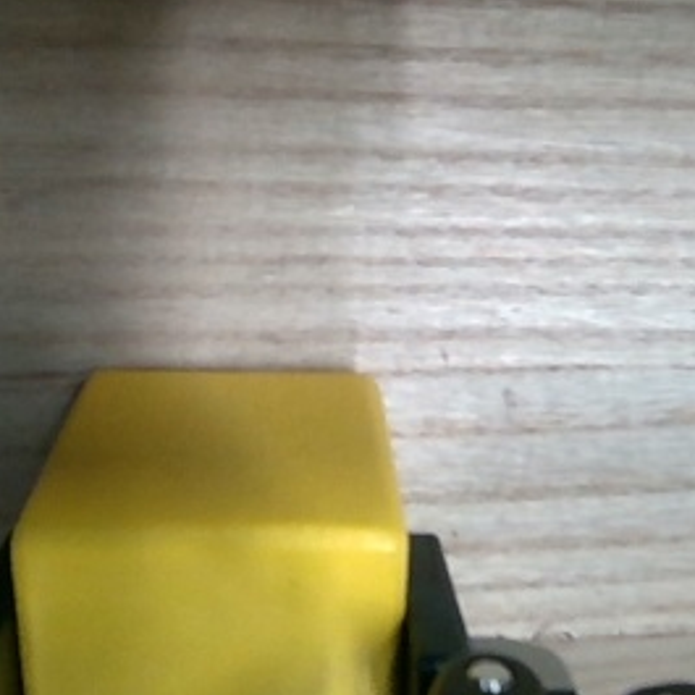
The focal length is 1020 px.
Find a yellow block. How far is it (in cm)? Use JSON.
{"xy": [213, 536], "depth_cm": 12.8}
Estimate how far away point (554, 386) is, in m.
0.178
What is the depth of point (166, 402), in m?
0.160
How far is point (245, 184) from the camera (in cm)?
16.6
